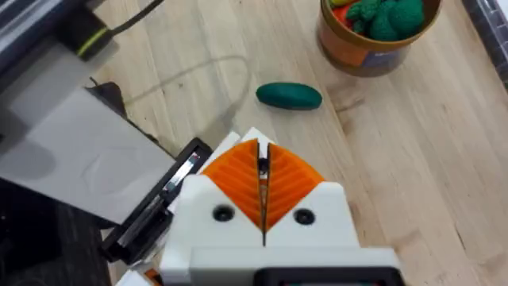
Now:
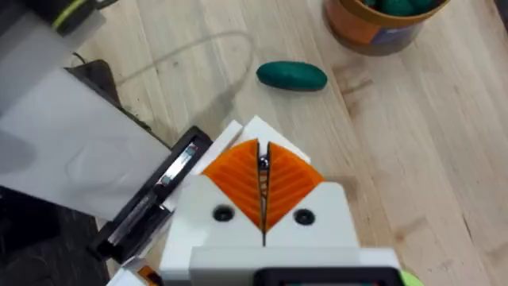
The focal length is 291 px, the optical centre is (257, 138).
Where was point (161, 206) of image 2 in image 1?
[166, 211]
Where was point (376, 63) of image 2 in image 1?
[368, 83]
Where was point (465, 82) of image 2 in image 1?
[452, 100]
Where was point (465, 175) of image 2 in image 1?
[456, 188]
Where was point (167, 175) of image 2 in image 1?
[171, 181]
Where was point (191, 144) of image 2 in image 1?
[194, 153]
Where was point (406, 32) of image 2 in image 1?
[392, 55]
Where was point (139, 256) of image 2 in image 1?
[145, 260]
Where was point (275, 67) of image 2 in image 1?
[272, 87]
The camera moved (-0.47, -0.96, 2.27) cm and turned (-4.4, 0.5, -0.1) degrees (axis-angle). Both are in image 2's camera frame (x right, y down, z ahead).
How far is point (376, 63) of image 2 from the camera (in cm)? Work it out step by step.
Same point in image 1: (368, 83)
Lens distortion: small
Without the rotation = (368, 83) rotated by (4.4, -0.5, 0.1) degrees = (367, 60)
Shift in x = 367 - 376 = -9 px, too small to triangulate
Depth by eye ~ 40.1 cm
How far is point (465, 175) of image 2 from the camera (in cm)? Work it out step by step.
Same point in image 1: (456, 188)
Lens distortion: small
Without the rotation = (456, 188) rotated by (4.4, -0.5, 0.1) degrees = (450, 165)
Shift in x = 450 - 465 = -15 px
Pixels from centre = 450 - 257 = 193 px
Depth = (focal length * move right - pixels from centre * move ahead) / shift = (291 * (-0.47) - 193 * 2.27) / (-15) = (-136.77 - 438.11) / (-15) = -574.88 / (-15) = 38.3 cm
